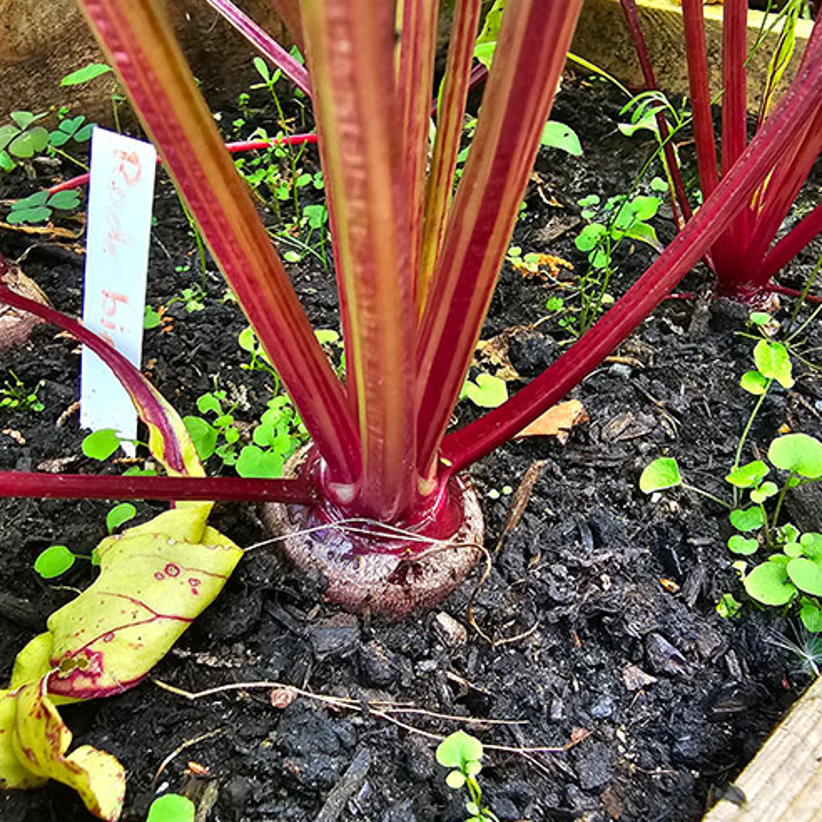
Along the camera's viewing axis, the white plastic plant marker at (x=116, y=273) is 34.6 centimeters out.
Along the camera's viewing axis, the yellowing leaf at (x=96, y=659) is 28.8 centimeters out.
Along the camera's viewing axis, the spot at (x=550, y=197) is 49.4 centimeters out.
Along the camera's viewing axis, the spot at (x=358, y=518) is 31.5 centimeters out.
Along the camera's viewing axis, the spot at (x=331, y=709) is 30.1 centimeters out.
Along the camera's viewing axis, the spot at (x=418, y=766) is 29.1 centimeters out.
